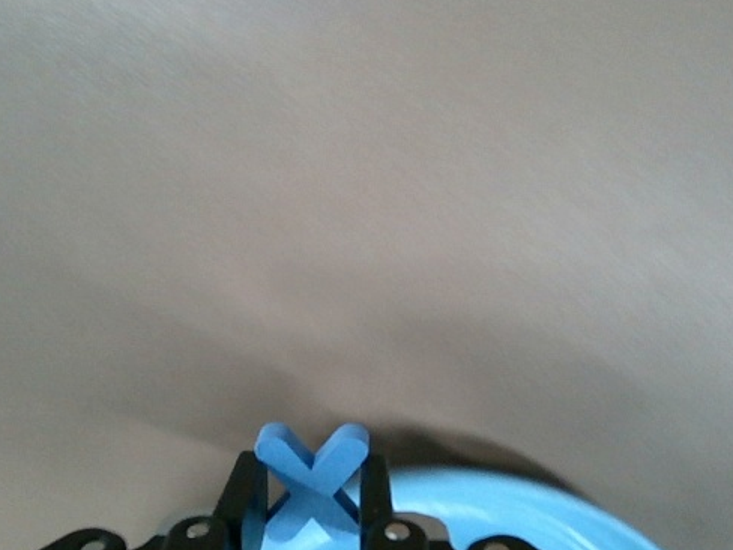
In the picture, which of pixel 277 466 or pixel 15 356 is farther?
pixel 15 356

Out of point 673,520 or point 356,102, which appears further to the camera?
point 673,520

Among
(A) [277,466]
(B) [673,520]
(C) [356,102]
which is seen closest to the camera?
(A) [277,466]

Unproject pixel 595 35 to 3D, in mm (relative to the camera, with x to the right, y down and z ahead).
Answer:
(65, -68, 168)

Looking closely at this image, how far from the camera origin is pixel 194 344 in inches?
7.23

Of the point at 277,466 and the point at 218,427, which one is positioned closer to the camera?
the point at 277,466

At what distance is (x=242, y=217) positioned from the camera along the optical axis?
6.95 inches

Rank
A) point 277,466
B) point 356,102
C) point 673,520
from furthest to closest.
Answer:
point 673,520
point 356,102
point 277,466

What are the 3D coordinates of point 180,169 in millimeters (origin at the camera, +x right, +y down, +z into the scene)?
(-56, -32, 174)

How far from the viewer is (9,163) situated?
0.173 m

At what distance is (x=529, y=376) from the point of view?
0.611 feet

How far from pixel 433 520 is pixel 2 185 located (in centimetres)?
16.5

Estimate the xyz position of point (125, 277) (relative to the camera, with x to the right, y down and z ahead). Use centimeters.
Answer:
(-7.6, 0.1, 18.0)

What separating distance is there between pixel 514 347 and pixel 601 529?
0.060 m

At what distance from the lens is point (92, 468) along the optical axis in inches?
7.53

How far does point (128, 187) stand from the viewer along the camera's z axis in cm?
17.5

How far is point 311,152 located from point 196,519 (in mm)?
104

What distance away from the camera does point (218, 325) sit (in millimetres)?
183

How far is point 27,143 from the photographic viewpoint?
172mm

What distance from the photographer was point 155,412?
18.8 centimetres

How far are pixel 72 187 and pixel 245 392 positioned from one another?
0.083m

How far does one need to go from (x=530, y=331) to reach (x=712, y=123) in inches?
3.15

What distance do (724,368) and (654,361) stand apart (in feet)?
0.074
